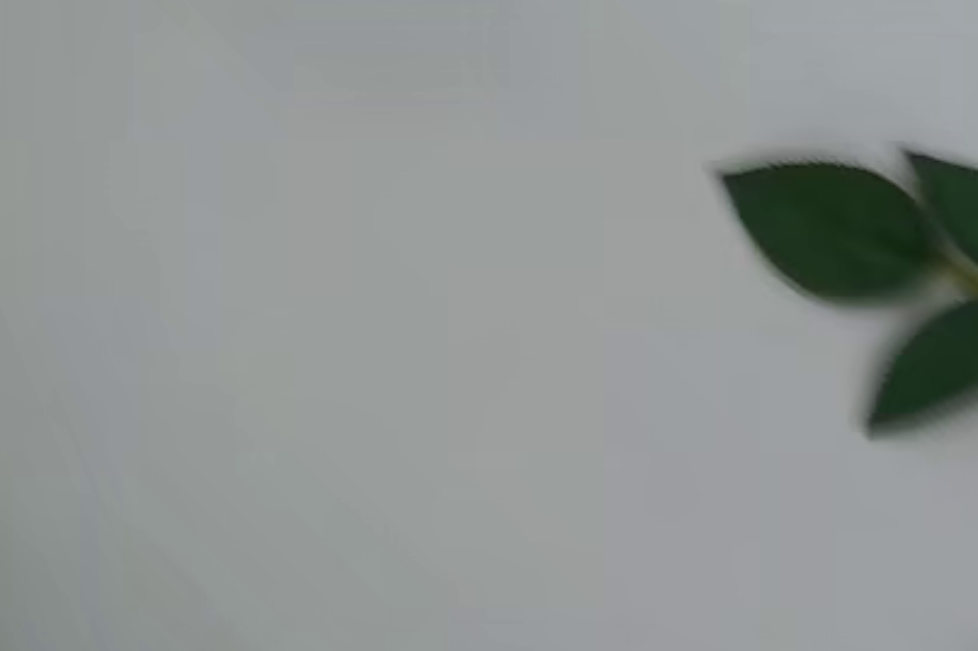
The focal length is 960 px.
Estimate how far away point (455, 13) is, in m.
0.332
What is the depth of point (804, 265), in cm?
30.9
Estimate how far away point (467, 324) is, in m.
0.319
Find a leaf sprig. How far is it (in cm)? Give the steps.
Location: (821, 227)
Edges: (919, 421), (957, 164)
Apparent size = sqrt((957 - 919)^2 + (421 - 164)^2) = 260 px
Physical size ≈ 8.5 cm
Depth = focal length * physical size / apparent size = 960 * 8.5 / 260 = 31.4 cm
